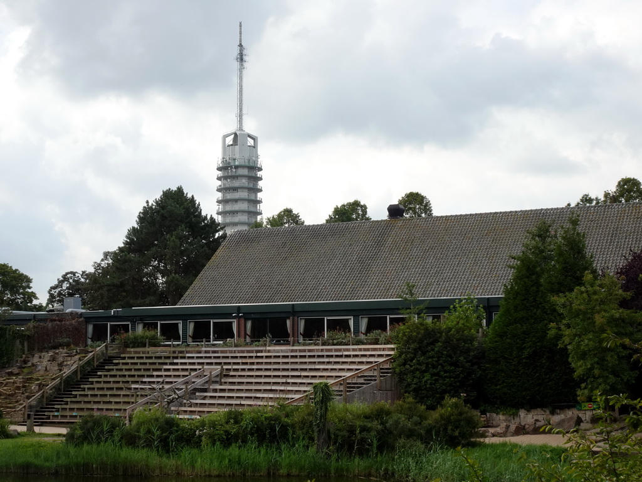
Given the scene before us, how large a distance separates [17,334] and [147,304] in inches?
842

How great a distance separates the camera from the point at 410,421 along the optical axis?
18.9 metres

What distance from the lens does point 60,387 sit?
97.0 ft

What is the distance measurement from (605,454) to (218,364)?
24.7 meters

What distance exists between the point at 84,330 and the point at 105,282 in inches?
799

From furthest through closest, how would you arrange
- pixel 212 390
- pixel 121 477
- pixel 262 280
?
pixel 262 280, pixel 212 390, pixel 121 477

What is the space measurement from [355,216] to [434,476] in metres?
46.9

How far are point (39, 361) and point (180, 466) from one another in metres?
18.4

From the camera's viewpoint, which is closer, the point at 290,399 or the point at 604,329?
the point at 604,329

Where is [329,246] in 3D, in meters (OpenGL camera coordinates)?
(0.42, -0.27, -39.78)

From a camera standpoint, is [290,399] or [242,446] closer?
[242,446]

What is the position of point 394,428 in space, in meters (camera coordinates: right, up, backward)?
(1.70, -4.32, -18.31)

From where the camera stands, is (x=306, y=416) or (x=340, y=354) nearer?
(x=306, y=416)

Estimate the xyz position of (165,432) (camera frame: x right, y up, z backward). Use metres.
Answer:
(-3.80, -4.69, -19.50)

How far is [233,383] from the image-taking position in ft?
89.7

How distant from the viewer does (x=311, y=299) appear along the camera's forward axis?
3575 cm

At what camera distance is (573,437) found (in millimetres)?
6316

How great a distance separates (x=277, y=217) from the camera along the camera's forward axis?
68.9m

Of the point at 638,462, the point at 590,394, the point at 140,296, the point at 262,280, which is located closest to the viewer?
the point at 638,462

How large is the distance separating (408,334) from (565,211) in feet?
50.0

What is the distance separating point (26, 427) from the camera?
26.4 m

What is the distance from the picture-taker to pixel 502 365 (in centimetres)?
2384

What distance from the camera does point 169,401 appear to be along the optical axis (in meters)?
25.4
